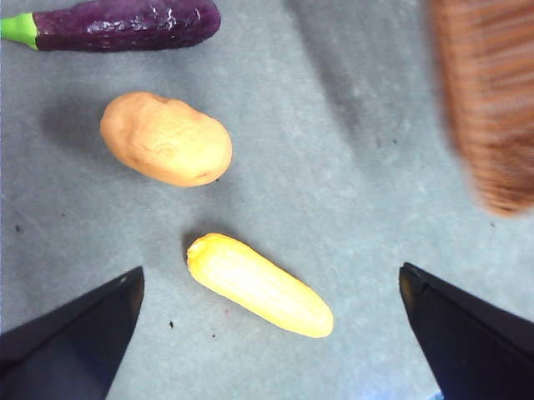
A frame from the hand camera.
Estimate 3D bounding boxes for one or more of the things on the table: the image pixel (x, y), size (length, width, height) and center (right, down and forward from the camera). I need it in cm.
1. brown potato: [168, 141]; [9.0, 5.3, 5.7]; [-7.7, -3.9, 28.9] cm
2. yellow zucchini: [221, 263]; [13.2, 3.8, 4.1]; [-0.5, 7.2, 30.2] cm

